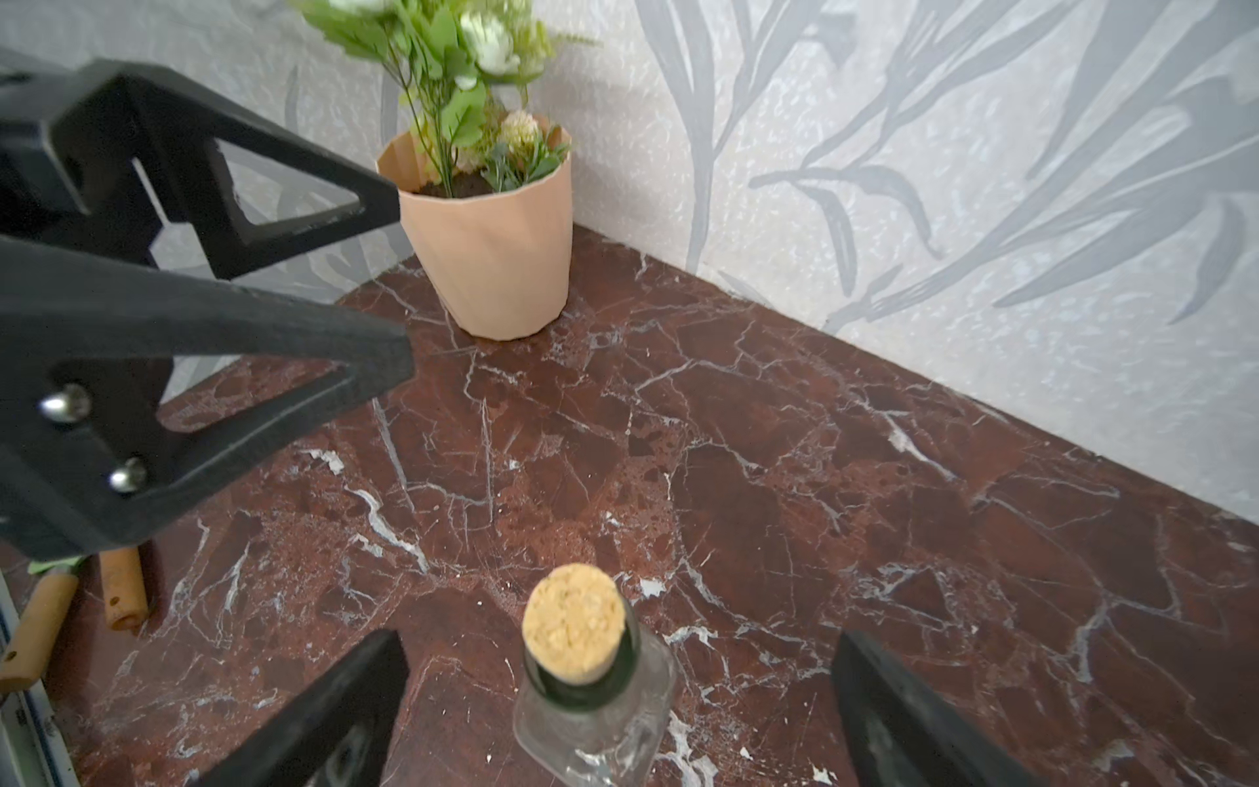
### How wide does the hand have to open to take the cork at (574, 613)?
roughly 0.022m

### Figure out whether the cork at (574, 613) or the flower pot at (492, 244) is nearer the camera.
the cork

